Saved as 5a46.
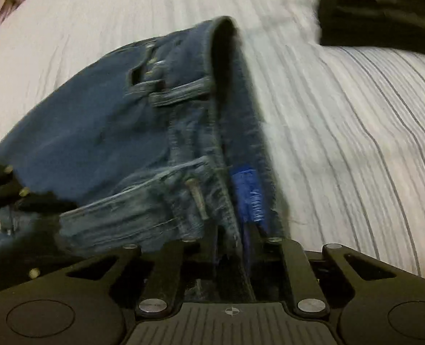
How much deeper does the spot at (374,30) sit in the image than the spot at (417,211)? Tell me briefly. Depth difference is 4.8cm.
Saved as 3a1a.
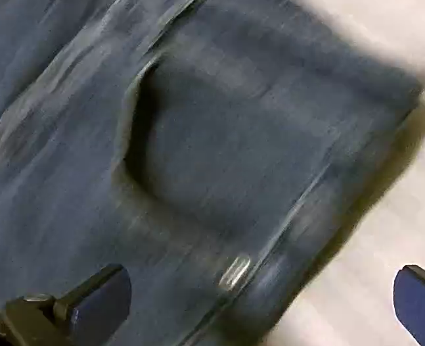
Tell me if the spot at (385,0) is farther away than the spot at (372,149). yes
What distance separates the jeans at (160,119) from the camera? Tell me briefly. It's roughly 27.1cm from the lens.
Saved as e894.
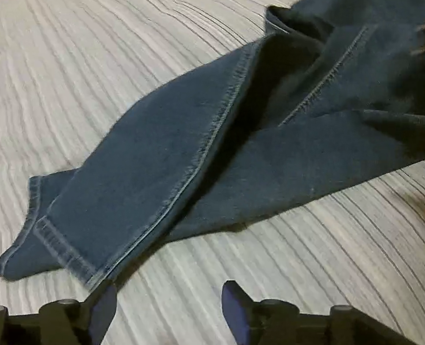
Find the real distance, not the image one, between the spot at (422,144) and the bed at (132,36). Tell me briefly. Around 39.8cm.
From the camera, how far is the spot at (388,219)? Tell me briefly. Roughly 23.8cm from the viewpoint.
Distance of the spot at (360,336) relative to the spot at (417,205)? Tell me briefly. Around 20.1cm.
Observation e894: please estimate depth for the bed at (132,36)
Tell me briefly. About 44.7cm from the camera.
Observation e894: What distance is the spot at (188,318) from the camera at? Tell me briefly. Its depth is about 23.4cm.
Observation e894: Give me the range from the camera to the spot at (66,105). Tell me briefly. I'd say 40.2cm.
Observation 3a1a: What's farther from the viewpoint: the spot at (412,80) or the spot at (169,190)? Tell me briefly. That's the spot at (169,190).
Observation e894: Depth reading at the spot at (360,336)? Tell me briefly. It's 8.1cm away.
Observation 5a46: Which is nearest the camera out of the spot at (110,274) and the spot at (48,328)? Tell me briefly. It looks like the spot at (48,328) is nearer.
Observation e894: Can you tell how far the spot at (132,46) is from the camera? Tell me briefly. Estimated at 43.4cm.
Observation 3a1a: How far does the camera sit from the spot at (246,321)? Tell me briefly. The camera is 21.3cm from the spot at (246,321).
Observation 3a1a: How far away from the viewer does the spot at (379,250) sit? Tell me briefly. Somewhere near 20.1cm.
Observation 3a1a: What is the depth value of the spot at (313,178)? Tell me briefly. It's roughly 21.7cm from the lens.
